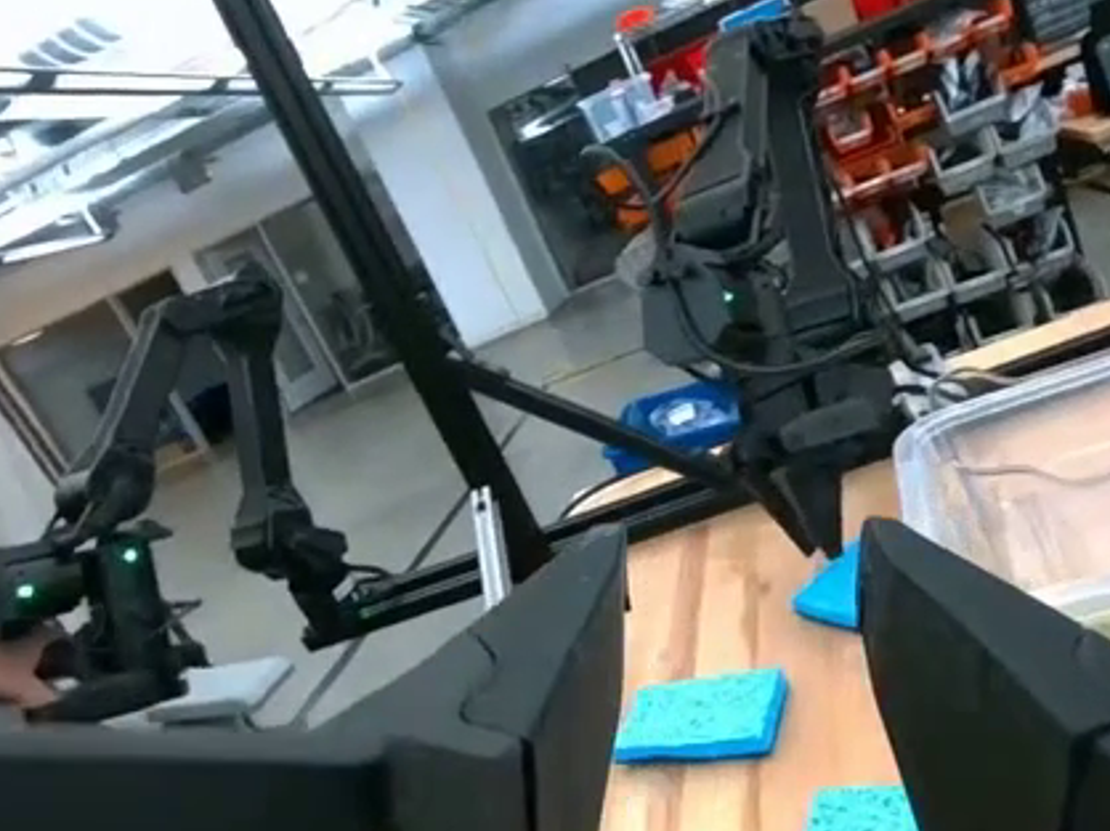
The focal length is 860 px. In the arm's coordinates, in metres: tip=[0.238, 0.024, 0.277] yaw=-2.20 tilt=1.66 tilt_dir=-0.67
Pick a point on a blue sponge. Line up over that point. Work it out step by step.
Blue sponge: at (697, 720)
Where the gripper would land: below the picture
Error right in the picture ≈ -0.095 m
Error up in the picture ≈ 0.355 m
Picture right, in the arm's axes = (cos(yaw), sin(yaw)) = (cos(-2.20), sin(-2.20)) = (-0.589, -0.808)
Picture up, in the arm's axes = (-sin(yaw), cos(yaw)) = (0.808, -0.589)
Move = error right * picture right + error up * picture up = -0.095 * (-0.589, -0.808) + 0.355 * (0.808, -0.589) = (0.343, -0.132) m
Target = tip + move = (0.238, 0.024) + (0.343, -0.132) = (0.581, -0.108) m
Length of the move = sqrt(0.343^2 + (-0.132)^2) = 0.368 m
Lined up before the move (within 0.02 m)? 0.368 >= 0.02, so no
